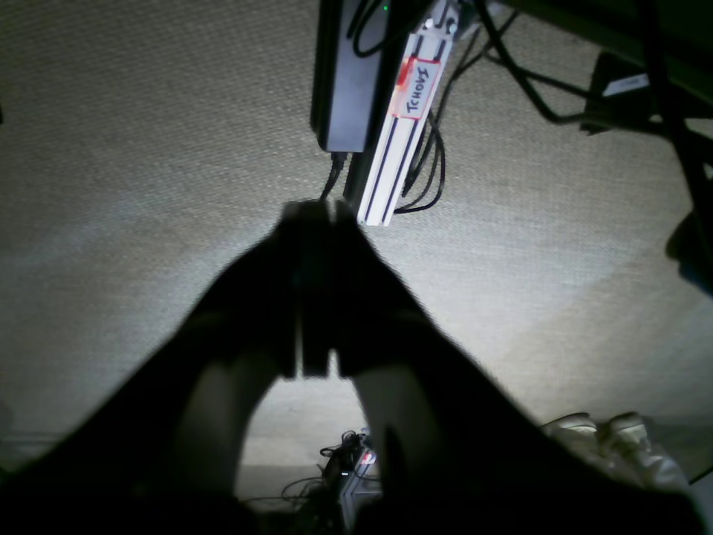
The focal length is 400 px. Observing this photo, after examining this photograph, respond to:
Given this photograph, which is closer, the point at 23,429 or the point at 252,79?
the point at 252,79

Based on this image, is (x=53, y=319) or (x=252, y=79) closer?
(x=252, y=79)

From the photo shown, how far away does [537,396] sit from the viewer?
1.137 metres

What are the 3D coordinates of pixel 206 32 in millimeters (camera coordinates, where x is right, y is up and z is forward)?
(-177, 276, 461)

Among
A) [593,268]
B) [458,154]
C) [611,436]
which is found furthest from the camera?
[611,436]

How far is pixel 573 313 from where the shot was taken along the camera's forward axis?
920 millimetres

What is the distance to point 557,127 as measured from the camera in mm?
621

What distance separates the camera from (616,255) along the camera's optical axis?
0.822m

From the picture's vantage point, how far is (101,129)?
0.505m

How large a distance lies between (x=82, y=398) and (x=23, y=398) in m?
0.122

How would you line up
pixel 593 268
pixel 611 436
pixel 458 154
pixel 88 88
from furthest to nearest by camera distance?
1. pixel 611 436
2. pixel 593 268
3. pixel 458 154
4. pixel 88 88

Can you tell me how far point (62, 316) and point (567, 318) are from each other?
3.370ft

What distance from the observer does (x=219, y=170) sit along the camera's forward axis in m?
0.574

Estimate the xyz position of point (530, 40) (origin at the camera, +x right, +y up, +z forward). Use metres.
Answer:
(0.218, 0.287, 0.533)

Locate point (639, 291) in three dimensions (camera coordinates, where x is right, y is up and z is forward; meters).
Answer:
(0.595, -0.052, 0.908)

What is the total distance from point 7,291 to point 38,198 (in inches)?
8.52

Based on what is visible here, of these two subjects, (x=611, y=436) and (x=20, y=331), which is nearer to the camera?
(x=20, y=331)

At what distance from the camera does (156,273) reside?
669 millimetres

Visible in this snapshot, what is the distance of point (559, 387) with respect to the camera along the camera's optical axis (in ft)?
3.686

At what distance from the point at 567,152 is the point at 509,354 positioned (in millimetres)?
507

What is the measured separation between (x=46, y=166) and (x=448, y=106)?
1.850 ft

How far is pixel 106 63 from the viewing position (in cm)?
45.9

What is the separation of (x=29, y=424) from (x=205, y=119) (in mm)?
886
